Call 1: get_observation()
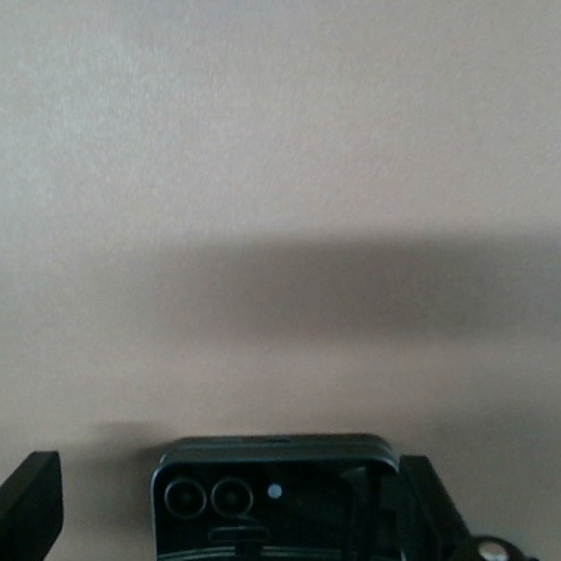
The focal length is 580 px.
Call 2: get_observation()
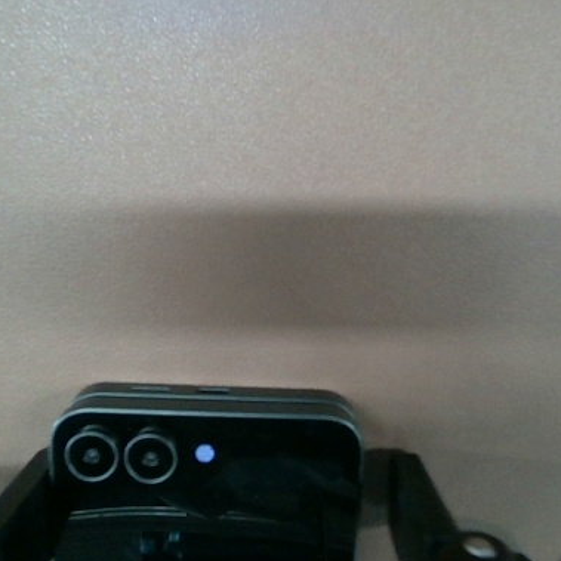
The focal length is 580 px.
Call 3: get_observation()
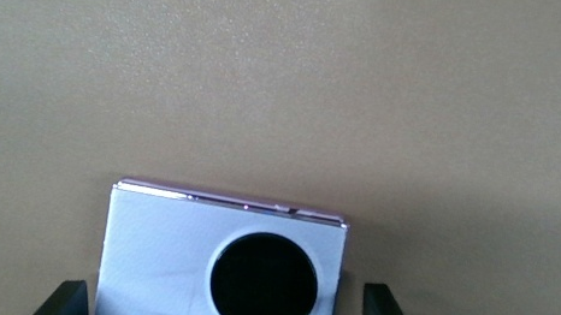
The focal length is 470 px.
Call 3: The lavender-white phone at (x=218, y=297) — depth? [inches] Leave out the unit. 5.6
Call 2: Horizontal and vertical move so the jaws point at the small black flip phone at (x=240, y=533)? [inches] right by 0.1; down by 0.1
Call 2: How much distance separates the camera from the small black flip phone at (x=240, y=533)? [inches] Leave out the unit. 5.3
